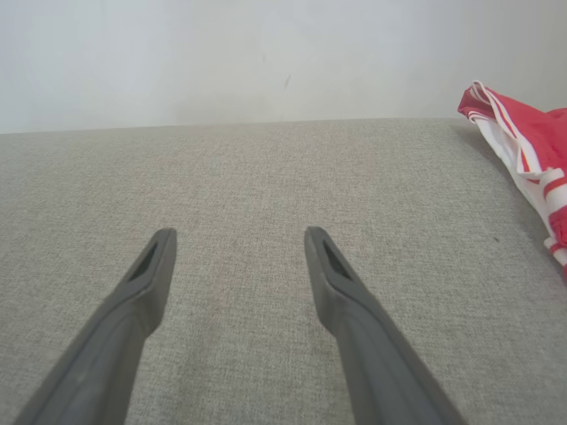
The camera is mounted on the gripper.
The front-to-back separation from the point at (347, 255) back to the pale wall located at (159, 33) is 27.2 cm.
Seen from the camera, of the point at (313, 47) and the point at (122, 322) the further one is the point at (313, 47).
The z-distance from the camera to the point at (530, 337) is 13.1 cm.
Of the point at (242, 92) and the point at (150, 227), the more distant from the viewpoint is the point at (242, 92).
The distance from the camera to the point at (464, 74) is 43.8 cm.
